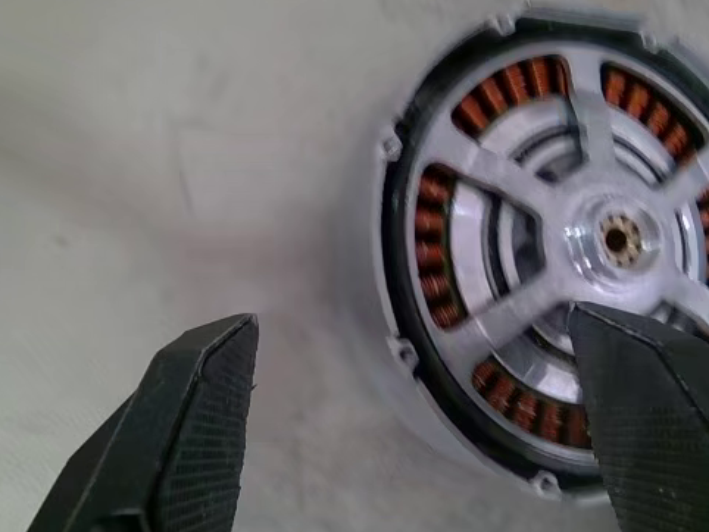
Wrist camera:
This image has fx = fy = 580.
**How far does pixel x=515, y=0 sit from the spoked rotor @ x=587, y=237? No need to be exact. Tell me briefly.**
Somewhere around 7 cm.

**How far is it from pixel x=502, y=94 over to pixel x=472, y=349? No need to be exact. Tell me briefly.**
Looks like 5 cm.

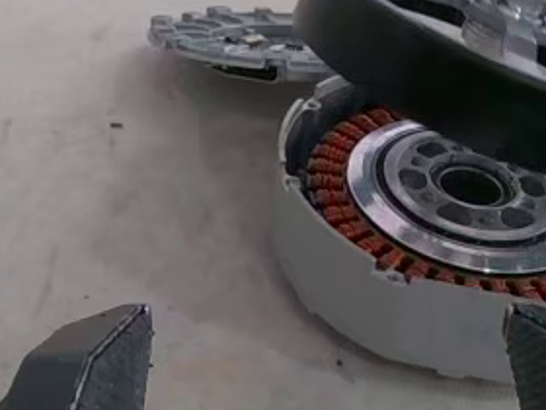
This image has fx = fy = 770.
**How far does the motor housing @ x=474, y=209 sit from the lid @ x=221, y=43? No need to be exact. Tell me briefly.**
Somewhere around 8 cm.

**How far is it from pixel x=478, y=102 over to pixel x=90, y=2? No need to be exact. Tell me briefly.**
Looks like 13 cm.

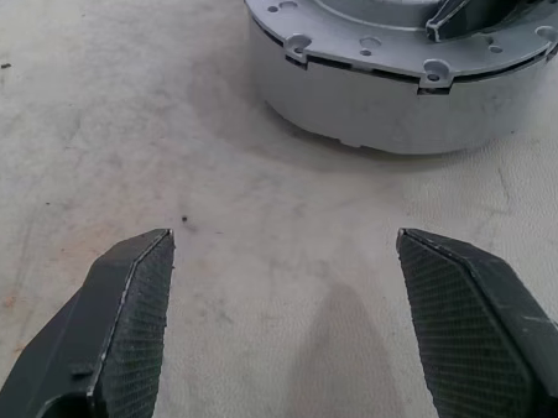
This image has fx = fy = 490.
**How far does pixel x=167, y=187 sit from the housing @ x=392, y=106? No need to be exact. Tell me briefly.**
Somewhere around 6 cm.

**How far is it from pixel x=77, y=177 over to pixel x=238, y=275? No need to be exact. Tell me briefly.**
Looks like 5 cm.

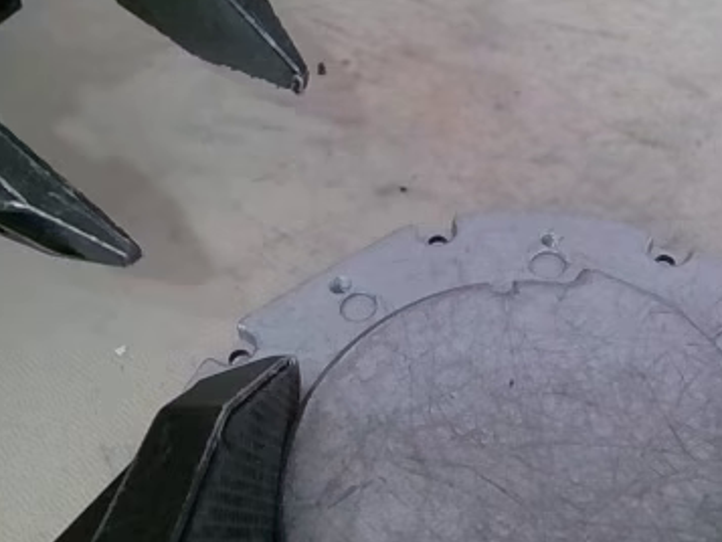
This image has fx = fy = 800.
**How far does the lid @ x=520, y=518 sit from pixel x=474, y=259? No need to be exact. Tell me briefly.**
Somewhere around 4 cm.

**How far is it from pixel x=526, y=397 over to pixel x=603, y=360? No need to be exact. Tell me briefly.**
Looks like 1 cm.

